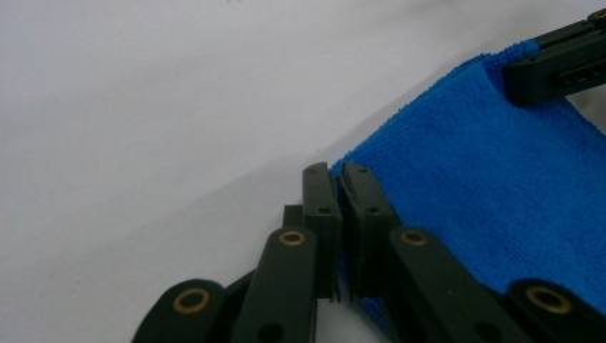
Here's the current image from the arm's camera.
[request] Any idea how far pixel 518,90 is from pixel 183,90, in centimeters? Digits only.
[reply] 15.3
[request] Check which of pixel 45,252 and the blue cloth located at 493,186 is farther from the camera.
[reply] blue cloth located at 493,186
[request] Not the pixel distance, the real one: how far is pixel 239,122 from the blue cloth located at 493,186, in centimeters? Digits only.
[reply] 10.2
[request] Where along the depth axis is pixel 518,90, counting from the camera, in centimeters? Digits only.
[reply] 14.6
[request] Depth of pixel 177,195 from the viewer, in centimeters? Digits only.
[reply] 10.9
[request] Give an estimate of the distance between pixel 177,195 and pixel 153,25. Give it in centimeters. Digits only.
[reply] 8.5
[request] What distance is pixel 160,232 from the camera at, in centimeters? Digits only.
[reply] 10.2
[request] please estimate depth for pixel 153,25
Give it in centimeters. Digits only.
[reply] 14.1
